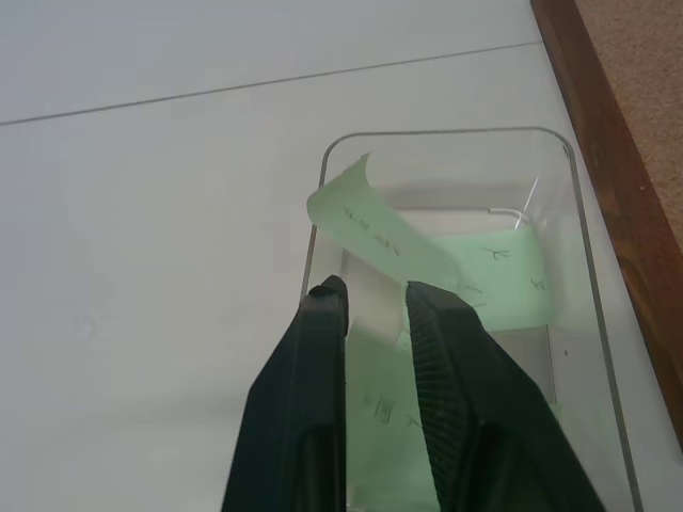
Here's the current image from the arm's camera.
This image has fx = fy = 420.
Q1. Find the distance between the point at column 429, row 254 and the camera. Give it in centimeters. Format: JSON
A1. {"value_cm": 18.4}

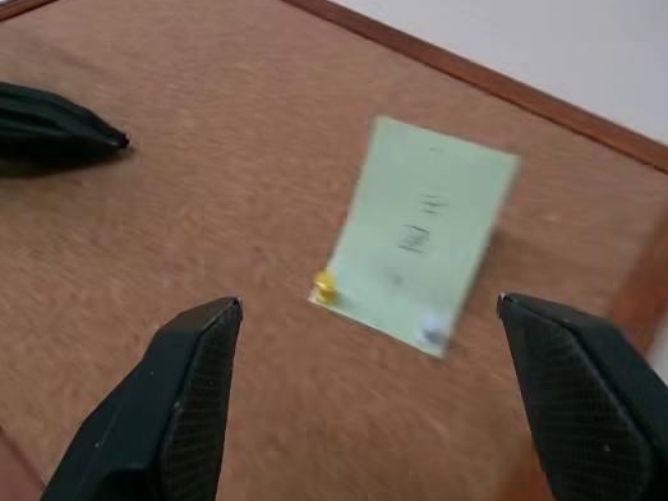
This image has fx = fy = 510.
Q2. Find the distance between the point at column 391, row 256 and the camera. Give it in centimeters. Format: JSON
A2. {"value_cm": 19.1}

